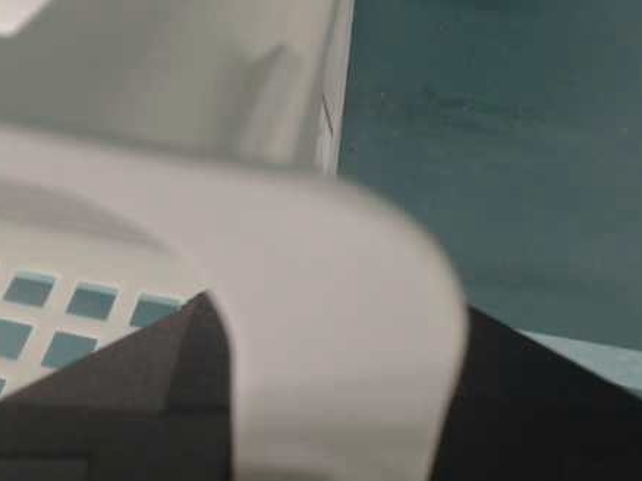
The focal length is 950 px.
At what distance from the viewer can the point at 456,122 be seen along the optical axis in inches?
8.06

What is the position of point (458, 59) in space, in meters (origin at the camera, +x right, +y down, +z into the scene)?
(0.028, -0.037, 0.197)

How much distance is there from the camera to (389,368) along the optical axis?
82 millimetres

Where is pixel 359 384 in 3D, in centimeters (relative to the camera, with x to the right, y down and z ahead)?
(0.3, 1.3, 8.3)

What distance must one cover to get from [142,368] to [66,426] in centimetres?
1.6

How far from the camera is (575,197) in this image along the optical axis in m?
0.21

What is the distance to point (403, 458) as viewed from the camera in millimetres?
87

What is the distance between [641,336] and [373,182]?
7.4cm

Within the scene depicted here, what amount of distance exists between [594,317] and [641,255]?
2.0 centimetres

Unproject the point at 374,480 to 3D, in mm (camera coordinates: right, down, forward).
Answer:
(5, 22, 88)

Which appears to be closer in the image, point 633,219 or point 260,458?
point 260,458

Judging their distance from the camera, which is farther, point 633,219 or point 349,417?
point 633,219

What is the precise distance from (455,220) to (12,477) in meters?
0.15

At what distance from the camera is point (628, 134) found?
20.0 centimetres

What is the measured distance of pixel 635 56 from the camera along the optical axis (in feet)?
0.62

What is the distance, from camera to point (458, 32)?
194 millimetres

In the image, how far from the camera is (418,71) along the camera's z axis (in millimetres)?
200

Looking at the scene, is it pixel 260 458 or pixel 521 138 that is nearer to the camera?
pixel 260 458

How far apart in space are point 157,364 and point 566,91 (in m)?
0.12

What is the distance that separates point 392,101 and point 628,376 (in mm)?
92

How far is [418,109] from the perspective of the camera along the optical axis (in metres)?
0.20
